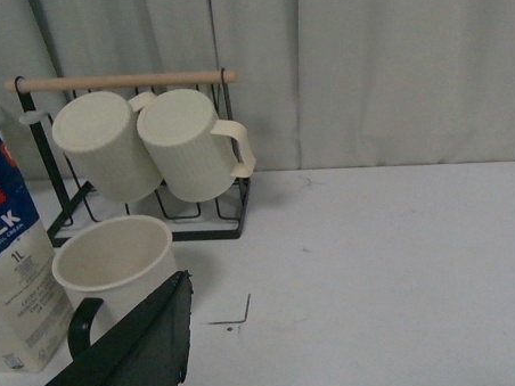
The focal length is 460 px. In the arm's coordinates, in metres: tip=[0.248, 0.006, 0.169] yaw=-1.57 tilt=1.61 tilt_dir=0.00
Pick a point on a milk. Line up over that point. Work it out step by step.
Milk: at (1, 257)
Going straight down, the gripper lands: below the image
Offset right in the image ~ -0.252 m
Offset up in the image ~ 0.187 m
Image right, in the arm's axes = (cos(yaw), sin(yaw)) = (cos(-1.57), sin(-1.57)) = (0.001, -1.000)
Image up, in the arm's axes = (-sin(yaw), cos(yaw)) = (1.000, 0.001)
Move = offset right * image right + offset up * image up = -0.252 * (0.001, -1.000) + 0.187 * (1.000, 0.001) = (0.187, 0.252) m
Target = tip + move = (0.248, 0.006) + (0.187, 0.252) = (0.435, 0.258) m
Distance to move = sqrt(0.187**2 + 0.252**2) = 0.314 m
Lined up before the move (within 0.02 m)? 0.314 >= 0.02, so no
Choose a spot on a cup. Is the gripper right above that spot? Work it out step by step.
Cup: at (117, 260)
Going straight down, the gripper lands: below the image
Offset right in the image ~ -0.210 m
Offset up in the image ~ 0.261 m
Image right, in the arm's axes = (cos(yaw), sin(yaw)) = (cos(-1.57), sin(-1.57)) = (0.001, -1.000)
Image up, in the arm's axes = (-sin(yaw), cos(yaw)) = (1.000, 0.001)
Move = offset right * image right + offset up * image up = -0.210 * (0.001, -1.000) + 0.261 * (1.000, 0.001) = (0.261, 0.210) m
Target = tip + move = (0.248, 0.006) + (0.261, 0.210) = (0.509, 0.216) m
Distance to move = sqrt(0.261**2 + 0.210**2) = 0.335 m
Lined up (within 0.02 m)? 0.335 >= 0.02, so no
